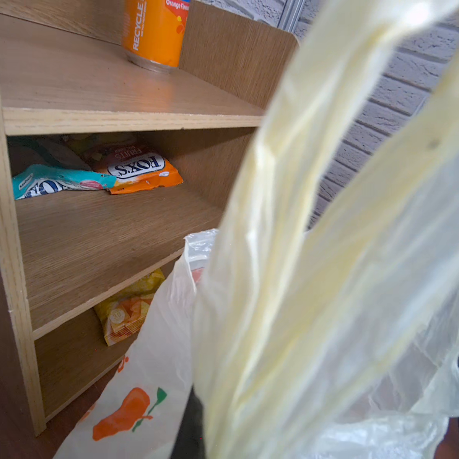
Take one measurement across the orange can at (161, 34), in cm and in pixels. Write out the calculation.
True size ≈ 6.3 cm
Edges: (123, 31), (183, 36)
Size in the image = √((183 - 123)² + (36 - 31)²) = 60 px
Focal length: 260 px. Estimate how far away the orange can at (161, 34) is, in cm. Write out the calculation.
Depth = focal length · true size / size in the image = 260 · 6.3 / 60 = 27.3 cm
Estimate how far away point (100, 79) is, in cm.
19.6
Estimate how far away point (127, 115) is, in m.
0.158
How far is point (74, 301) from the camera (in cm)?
22.3
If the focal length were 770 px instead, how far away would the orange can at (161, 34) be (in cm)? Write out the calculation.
Depth = focal length · true size / size in the image = 770 · 6.3 / 60 = 80.8 cm
